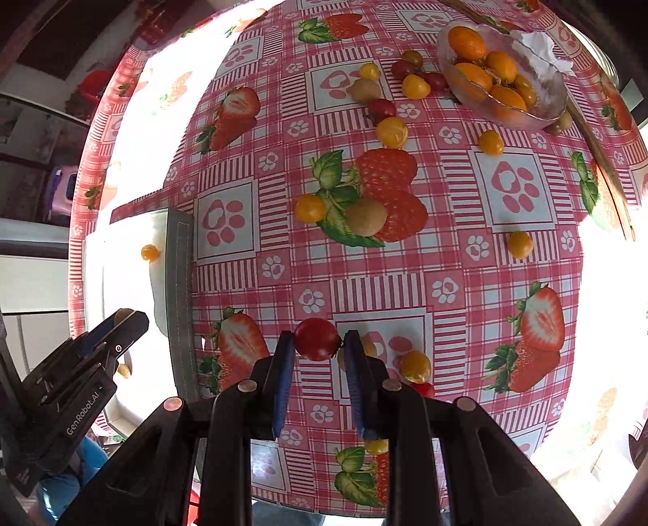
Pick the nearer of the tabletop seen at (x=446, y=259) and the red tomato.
The red tomato.
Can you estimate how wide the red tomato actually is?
Just about 0.022 metres.
